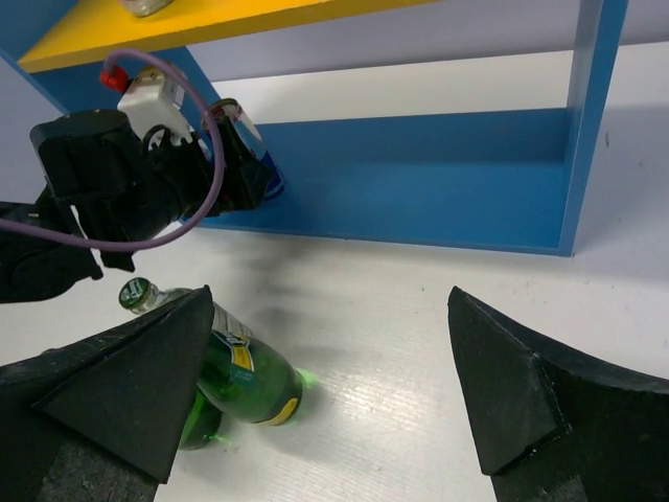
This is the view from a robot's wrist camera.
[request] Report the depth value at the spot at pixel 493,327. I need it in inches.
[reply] 4.1 in, roughly.
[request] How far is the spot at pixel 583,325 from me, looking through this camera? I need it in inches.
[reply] Its depth is about 14.2 in.
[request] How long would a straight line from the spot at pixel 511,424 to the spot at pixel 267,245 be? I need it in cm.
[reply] 46.7 cm
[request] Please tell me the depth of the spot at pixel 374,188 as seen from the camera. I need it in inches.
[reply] 20.4 in from the camera.
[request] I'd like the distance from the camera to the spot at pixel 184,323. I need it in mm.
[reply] It's 125 mm away.
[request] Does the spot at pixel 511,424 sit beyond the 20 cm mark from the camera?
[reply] nope
